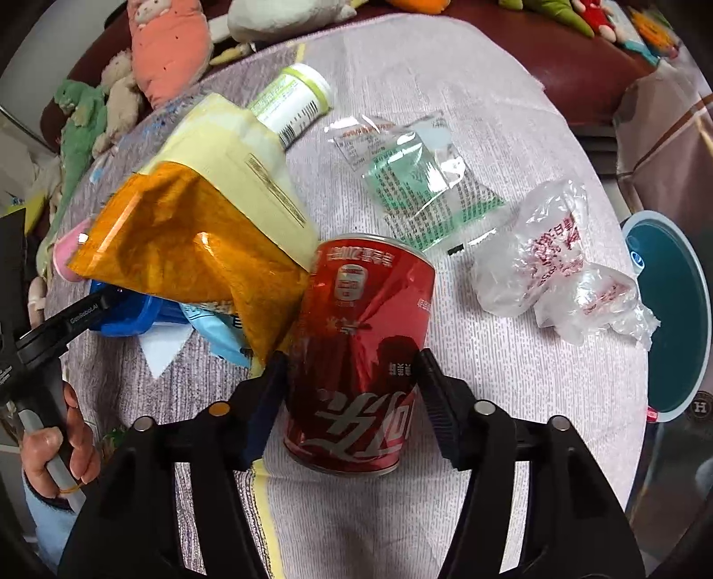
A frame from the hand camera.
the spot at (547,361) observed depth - 0.116 m
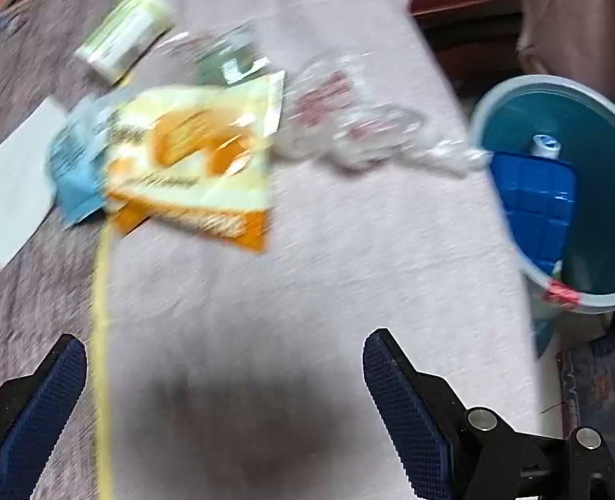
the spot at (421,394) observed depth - 0.088 m
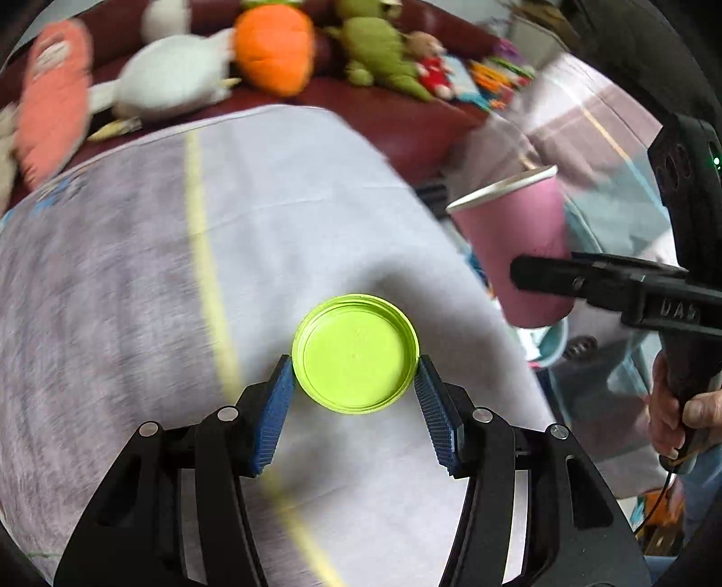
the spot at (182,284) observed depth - 0.205 m
